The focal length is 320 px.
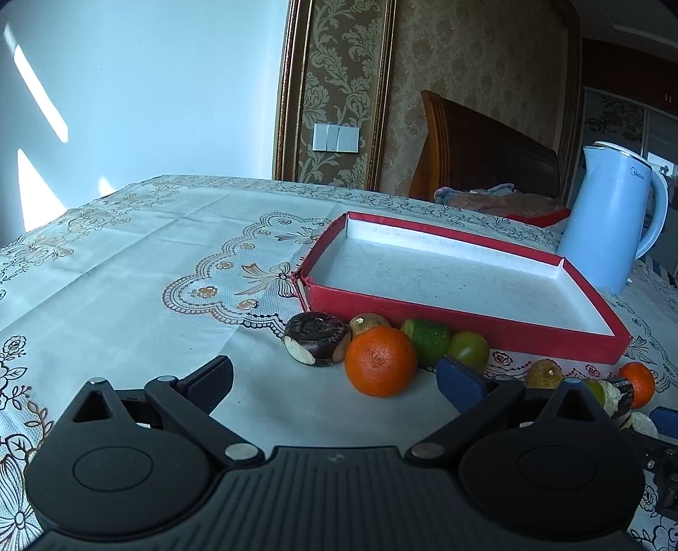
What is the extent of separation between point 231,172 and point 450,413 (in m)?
0.912

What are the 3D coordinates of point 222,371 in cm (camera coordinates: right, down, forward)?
(-4.7, 3.7, 12.2)

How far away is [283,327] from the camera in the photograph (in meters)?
0.241

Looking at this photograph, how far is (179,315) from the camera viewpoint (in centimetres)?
23.4

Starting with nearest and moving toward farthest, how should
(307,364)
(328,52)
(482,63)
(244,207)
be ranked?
(307,364)
(244,207)
(328,52)
(482,63)

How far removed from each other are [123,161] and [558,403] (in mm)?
1006

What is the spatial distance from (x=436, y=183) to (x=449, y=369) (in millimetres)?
1231

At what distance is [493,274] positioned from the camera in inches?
14.24

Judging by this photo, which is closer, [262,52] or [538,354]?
[538,354]

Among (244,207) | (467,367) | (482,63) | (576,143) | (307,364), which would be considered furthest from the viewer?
(576,143)

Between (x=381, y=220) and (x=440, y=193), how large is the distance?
90.4cm

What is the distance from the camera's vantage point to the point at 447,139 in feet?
3.870

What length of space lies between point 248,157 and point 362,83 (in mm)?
467

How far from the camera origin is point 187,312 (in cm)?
24.0

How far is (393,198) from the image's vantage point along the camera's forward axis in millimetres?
654

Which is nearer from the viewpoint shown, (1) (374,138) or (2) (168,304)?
(2) (168,304)

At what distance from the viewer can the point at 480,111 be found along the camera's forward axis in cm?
139.1

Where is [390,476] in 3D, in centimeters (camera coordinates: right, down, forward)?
(1.1, 3.8, 5.3)

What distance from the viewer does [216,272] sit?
11.85 inches

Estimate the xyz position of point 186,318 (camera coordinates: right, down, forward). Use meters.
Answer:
(-0.118, 0.029, 0.231)

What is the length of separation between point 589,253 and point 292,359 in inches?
18.91

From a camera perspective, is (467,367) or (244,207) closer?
(467,367)

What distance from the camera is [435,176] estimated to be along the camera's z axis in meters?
1.204
